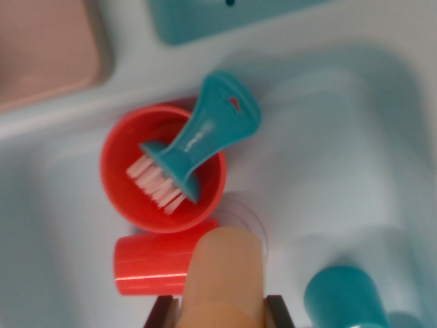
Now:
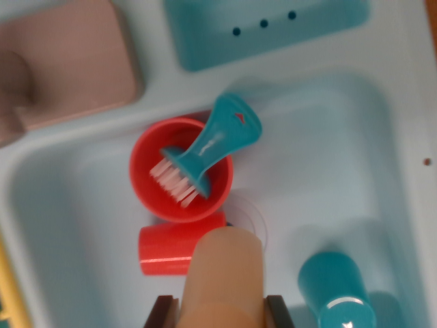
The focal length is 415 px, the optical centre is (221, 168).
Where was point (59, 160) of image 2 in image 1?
[18, 158]
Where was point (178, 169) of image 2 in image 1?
[160, 168]
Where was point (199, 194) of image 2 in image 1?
[186, 198]
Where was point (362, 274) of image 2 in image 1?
[379, 291]
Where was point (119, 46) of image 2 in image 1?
[78, 10]
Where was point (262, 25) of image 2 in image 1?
out of view
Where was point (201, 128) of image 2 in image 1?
[186, 118]
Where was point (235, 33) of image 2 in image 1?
[228, 3]
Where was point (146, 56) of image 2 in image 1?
[115, 25]
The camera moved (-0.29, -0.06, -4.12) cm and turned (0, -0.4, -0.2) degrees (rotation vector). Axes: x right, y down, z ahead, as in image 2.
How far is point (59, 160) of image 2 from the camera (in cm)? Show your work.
Match in image 1: (18, 158)
Lens distortion: small
With the camera's turn undone = (18, 158) rotated by (0, 0.4, 0.2) degrees = (22, 157)
Parallax in x = 22 − 59 = -37 px
Pixels from centre = 22 − 221 = -199 px
Depth = (focal length × move right − pixels from centre × move ahead) ÷ parallax = (415 × (-0.29) − (-199) × (-4.12)) ÷ (-37) = (-120.35 − 819.88) ÷ (-37) = -940.23 ÷ (-37) = 25.4 cm
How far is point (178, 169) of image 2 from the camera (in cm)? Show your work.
Match in image 1: (160, 168)
Lens distortion: small
With the camera's turn undone = (160, 168) rotated by (0, 0.4, 0.2) degrees = (163, 168)
Parallax in x = 163 − 178 = -15 px
Pixels from centre = 163 − 221 = -58 px
Depth = (focal length × move right − pixels from centre × move ahead) ÷ parallax = (415 × (-0.29) − (-58) × (-4.12)) ÷ (-15) = (-120.35 − 238.96) ÷ (-15) = -359.31 ÷ (-15) = 24.0 cm
